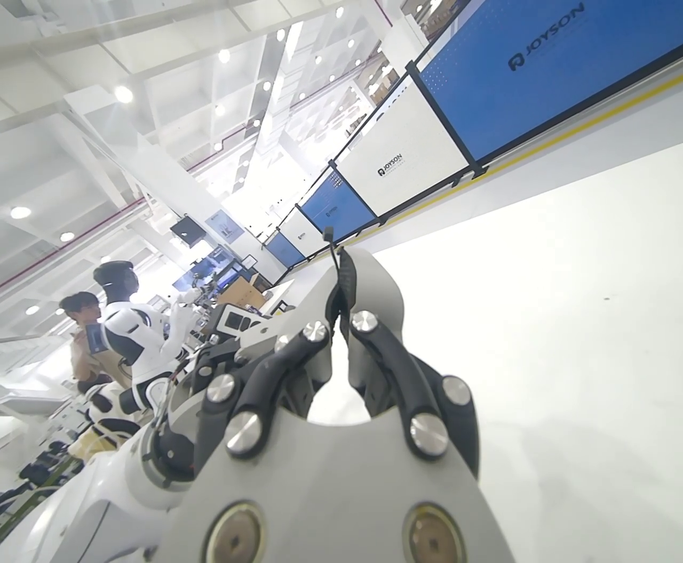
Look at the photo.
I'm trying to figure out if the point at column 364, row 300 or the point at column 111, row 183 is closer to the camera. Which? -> The point at column 364, row 300 is closest.
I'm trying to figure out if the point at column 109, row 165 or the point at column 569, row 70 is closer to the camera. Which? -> The point at column 569, row 70 is closest.
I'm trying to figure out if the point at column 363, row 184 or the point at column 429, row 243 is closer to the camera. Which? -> The point at column 429, row 243 is closest.
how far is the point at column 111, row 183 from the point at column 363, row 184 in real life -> roughly 4.77m
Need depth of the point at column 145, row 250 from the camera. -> About 5.51m from the camera.
